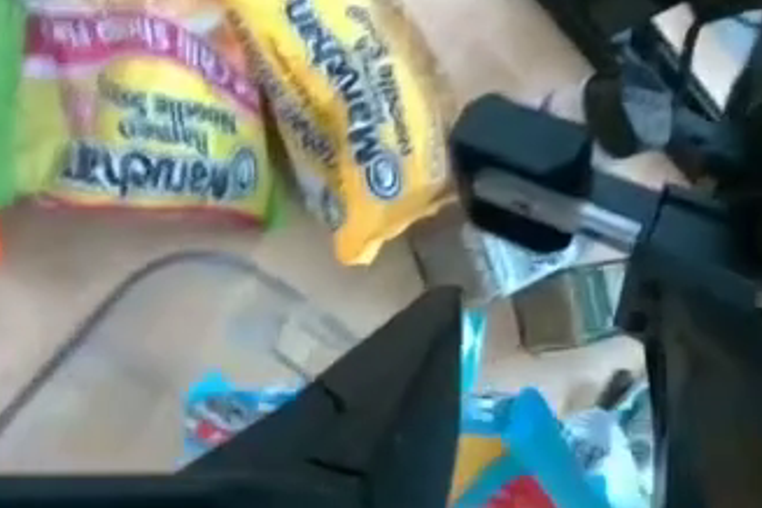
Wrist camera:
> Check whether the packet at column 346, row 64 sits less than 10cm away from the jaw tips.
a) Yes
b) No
b
